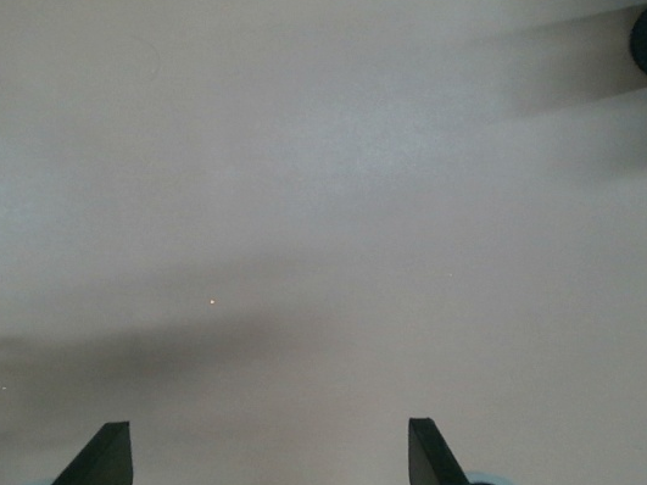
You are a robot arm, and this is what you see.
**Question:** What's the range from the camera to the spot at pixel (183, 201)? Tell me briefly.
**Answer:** 59.6 cm or so.

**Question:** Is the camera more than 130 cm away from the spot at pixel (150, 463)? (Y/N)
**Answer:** N

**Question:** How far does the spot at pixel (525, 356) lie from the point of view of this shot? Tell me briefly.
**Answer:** It's about 63.2 cm away.

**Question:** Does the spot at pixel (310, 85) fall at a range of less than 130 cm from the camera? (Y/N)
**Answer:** Y

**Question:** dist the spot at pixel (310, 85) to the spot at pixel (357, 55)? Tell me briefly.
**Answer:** Around 6.8 cm, point to point.

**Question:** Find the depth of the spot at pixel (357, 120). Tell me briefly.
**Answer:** 59.1 cm from the camera.

